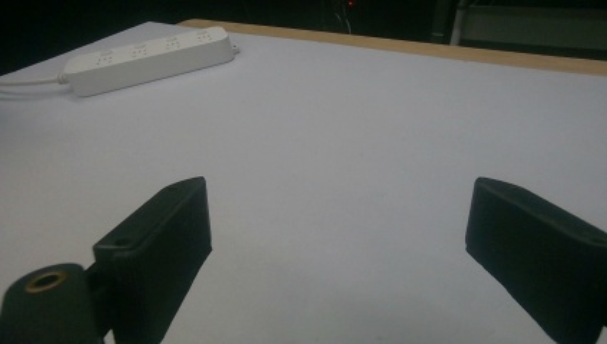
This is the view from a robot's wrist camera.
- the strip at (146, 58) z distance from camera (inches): 14.9
